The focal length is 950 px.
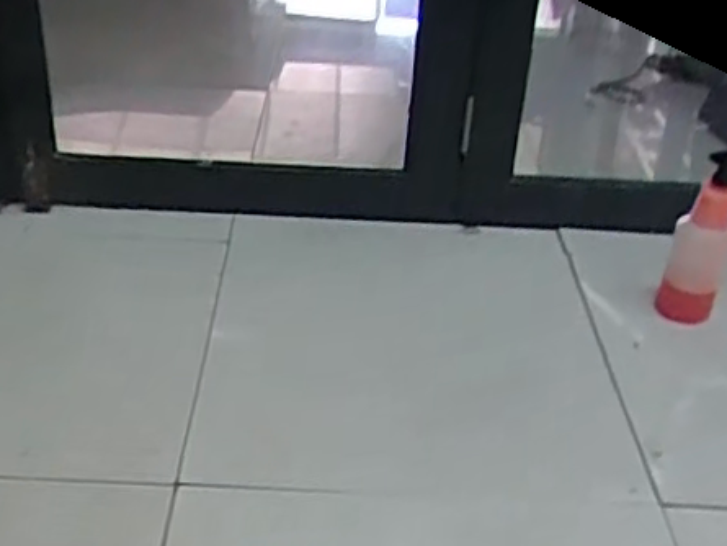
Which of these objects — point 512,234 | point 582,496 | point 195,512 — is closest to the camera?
point 195,512

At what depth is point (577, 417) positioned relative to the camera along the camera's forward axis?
52.72 inches

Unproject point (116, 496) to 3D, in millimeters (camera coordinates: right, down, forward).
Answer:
(-295, 266, 1120)

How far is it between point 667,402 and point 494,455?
0.834 feet

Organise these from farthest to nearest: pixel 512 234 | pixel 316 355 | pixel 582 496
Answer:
pixel 512 234, pixel 316 355, pixel 582 496

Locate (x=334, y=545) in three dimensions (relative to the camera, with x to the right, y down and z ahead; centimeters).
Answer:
(-3.5, 32.0, 111.4)

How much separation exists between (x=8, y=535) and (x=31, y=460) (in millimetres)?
131

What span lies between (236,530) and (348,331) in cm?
58.8

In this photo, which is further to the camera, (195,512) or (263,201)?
(263,201)

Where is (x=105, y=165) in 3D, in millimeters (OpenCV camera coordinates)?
(-435, -181, 1581)

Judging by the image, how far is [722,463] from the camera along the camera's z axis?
4.031ft

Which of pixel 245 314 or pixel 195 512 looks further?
pixel 245 314

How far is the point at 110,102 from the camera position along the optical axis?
2.10 metres

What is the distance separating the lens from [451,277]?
1724mm

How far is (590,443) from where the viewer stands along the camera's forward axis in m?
1.27

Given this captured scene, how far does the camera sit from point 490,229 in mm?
1768

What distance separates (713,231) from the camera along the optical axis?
4.924 ft

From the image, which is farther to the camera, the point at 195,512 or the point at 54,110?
the point at 54,110

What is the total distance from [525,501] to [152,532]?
0.47 m

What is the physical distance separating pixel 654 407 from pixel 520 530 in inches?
10.92

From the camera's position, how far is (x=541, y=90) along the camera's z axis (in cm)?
226.0

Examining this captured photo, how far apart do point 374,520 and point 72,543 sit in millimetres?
359

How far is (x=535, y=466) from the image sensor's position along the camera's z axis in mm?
1274
